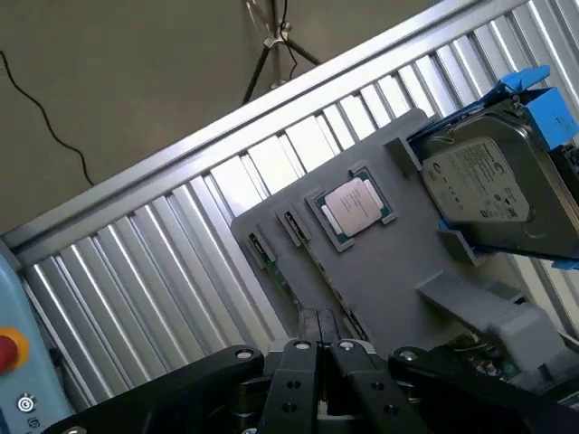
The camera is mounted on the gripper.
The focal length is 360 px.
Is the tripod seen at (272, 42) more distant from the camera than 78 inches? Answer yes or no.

No.

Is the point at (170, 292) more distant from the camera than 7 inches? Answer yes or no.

Yes.

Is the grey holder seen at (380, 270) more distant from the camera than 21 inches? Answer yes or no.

No.

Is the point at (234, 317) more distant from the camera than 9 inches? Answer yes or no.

Yes.

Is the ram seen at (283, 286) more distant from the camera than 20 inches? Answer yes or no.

No.

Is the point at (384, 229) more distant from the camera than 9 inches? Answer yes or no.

Yes.

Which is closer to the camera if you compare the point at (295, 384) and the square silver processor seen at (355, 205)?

point at (295, 384)

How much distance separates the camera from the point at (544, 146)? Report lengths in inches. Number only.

6.9

